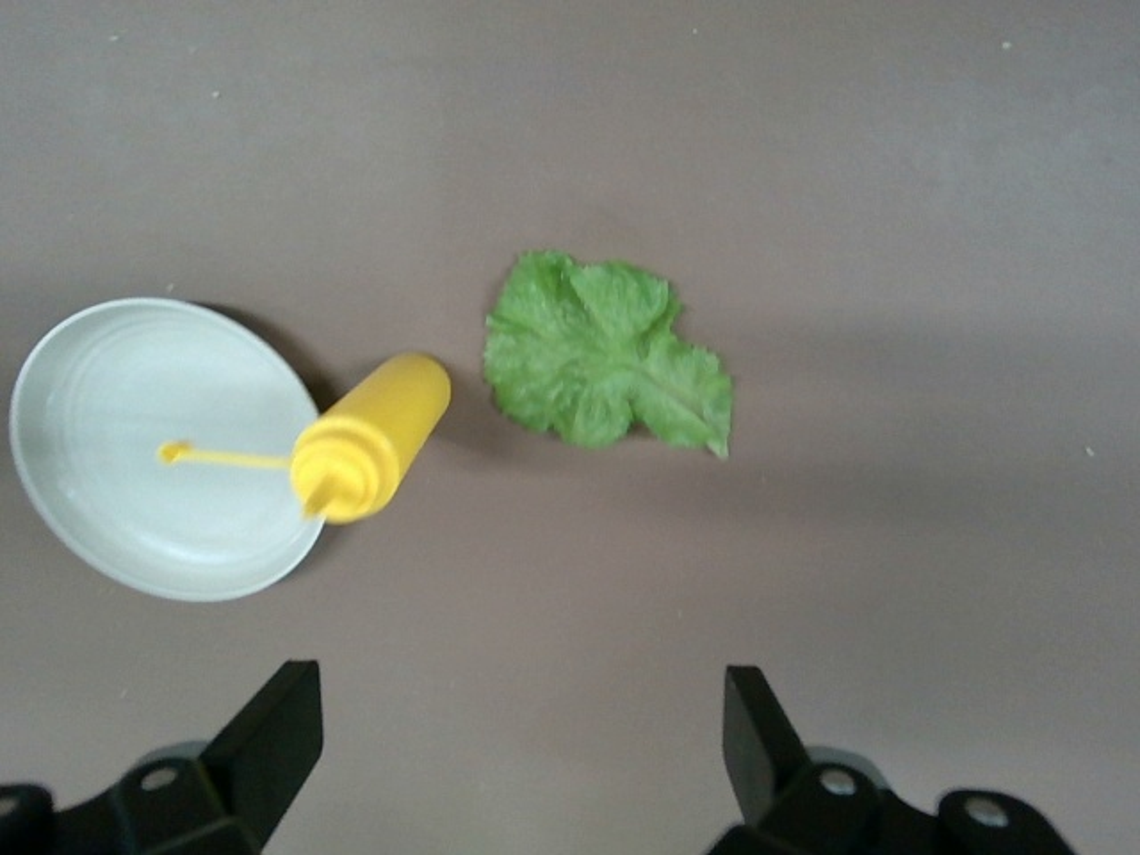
Quick check: width of the green lettuce leaf seen at (588, 360)? A rough figure will do.
Answer:
139 mm
Could you estimate how far the green lettuce leaf seen at (588, 360) is from the camera? A rough figure will do.
Answer:
409 mm
Judging from the image, how far is the plate seen at (136, 374) from the green lettuce leaf seen at (588, 360)? A rough figure will do.
Answer:
281 mm
